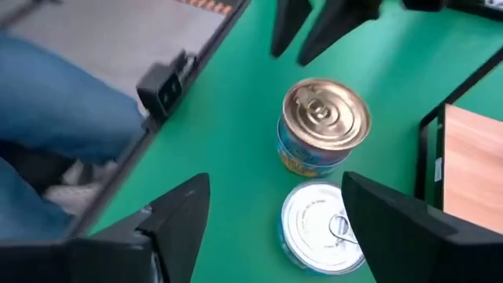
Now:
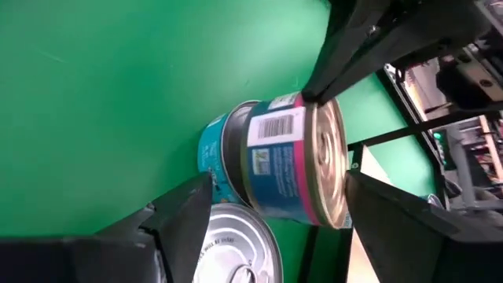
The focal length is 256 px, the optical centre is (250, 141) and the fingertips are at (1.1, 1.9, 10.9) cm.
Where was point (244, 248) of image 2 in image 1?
[334, 203]
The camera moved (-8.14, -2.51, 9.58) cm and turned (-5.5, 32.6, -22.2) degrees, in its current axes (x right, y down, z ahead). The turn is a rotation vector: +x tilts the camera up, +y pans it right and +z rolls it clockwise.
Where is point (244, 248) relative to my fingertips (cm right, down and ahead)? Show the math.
In image 1: (334, 203)
Lens distortion: small
Corrected for the turn = (334, 203) rotated by (5.5, -32.6, 22.2) degrees = (163, 176)
Shift in x = 163 - 244 = -81 px
Pixels from centre = 163 - 250 = -87 px
Depth = (focal length · move right - pixels from centre · move ahead) / shift = (256 · (-8.14) - (-87) · 9.58) / (-81) = (-2083.84 - (-833.46)) / (-81) = -1250.38 / (-81) = 15.4 cm
Right of the camera = (x - centre x) · depth / focal length = (244 - 250) · 15.4 / 256 = -0.4 cm
Down from the camera = (y - centre y) · depth / focal length = (248 - 141) · 15.4 / 256 = 6.4 cm
From the fingertips = (right, down, depth) - fingertips = (-0.4, 6.4, 15.4) - (1.1, 1.9, 10.9) = (-1.5, 4.5, 4.5) cm
Between the fingers? no
